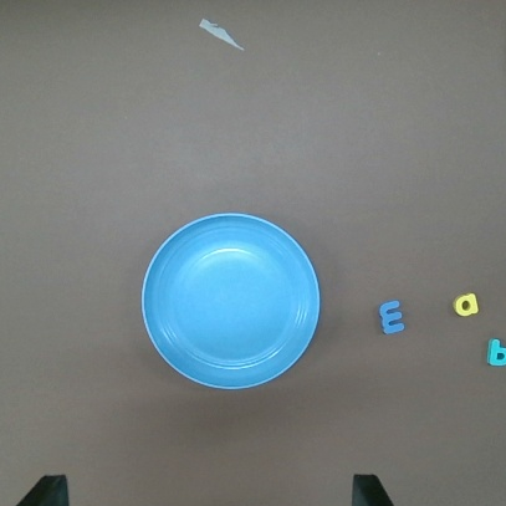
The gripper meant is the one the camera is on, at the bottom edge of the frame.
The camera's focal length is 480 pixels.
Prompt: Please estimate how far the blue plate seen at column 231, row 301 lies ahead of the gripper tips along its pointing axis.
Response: 39.3 cm

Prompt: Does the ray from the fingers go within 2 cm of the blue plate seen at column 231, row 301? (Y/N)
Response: N

